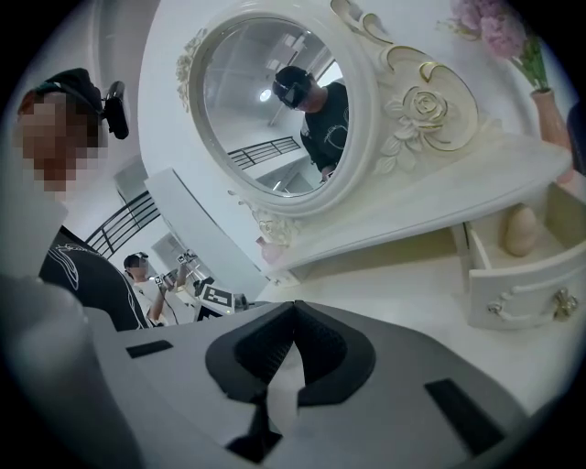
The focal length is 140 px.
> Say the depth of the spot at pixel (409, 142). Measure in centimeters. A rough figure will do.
Close to 16 cm.
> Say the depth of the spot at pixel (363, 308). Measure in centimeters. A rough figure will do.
Close to 20 cm.
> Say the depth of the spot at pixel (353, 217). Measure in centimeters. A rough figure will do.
Close to 30 cm.
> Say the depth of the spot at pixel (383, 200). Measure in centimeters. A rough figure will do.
Close to 24 cm.
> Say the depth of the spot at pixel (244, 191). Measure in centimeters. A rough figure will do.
Close to 46 cm.
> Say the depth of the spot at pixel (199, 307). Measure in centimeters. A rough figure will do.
Close to 18 cm.
